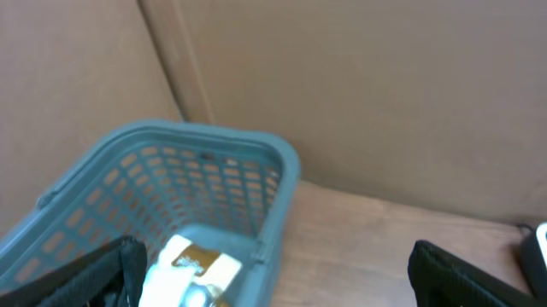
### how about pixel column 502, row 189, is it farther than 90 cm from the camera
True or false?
False

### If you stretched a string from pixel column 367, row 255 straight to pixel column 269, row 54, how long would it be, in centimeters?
The distance is about 42.1 cm.

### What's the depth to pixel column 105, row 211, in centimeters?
40.2 cm from the camera.

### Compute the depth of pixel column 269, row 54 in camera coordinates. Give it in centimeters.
Its depth is about 49.7 cm.

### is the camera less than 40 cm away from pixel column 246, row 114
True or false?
False

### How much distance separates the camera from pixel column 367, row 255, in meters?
The camera is 0.535 m from pixel column 367, row 255.

